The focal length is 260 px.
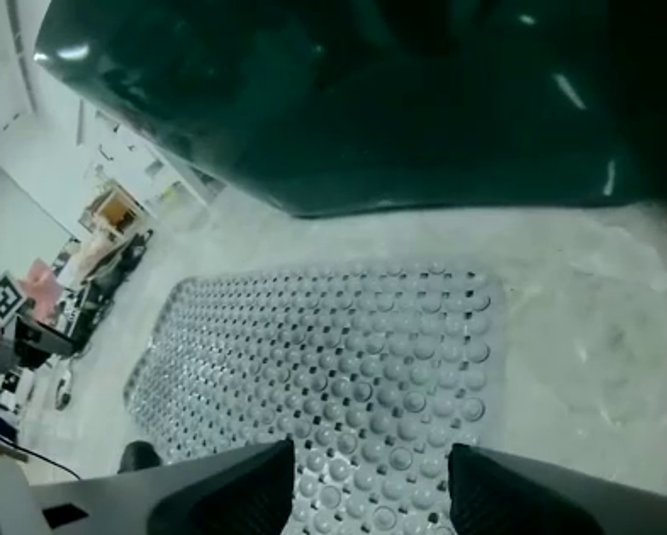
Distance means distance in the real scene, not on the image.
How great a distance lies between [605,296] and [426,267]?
7.98 inches

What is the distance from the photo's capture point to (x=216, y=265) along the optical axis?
0.624m

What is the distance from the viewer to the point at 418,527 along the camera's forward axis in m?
0.135

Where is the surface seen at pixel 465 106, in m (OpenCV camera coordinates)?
(0.129, -0.172, 0.231)

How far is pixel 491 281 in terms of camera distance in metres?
0.252

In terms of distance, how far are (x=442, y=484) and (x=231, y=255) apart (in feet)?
1.979

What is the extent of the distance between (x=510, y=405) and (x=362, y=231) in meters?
0.320

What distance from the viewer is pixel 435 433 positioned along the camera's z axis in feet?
0.597

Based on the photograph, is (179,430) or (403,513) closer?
(403,513)

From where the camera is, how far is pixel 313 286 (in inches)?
14.93

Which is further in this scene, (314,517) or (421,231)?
(421,231)

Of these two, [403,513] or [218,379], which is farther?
[218,379]

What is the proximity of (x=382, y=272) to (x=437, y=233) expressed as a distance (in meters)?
0.094

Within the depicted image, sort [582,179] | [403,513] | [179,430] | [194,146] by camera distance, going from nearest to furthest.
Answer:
[403,513], [582,179], [179,430], [194,146]

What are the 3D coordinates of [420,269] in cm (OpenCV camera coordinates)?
(10.6, 0.0, 30.7)

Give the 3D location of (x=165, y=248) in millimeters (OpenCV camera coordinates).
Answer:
(-714, -99, 1032)

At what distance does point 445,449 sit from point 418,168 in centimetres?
32.9

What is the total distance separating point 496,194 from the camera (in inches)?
12.17

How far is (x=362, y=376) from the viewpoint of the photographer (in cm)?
25.3

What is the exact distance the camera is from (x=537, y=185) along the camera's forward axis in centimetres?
27.0

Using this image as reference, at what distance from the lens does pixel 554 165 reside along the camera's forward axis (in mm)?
238

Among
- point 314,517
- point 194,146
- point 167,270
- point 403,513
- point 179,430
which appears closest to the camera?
point 403,513

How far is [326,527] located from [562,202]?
0.470m
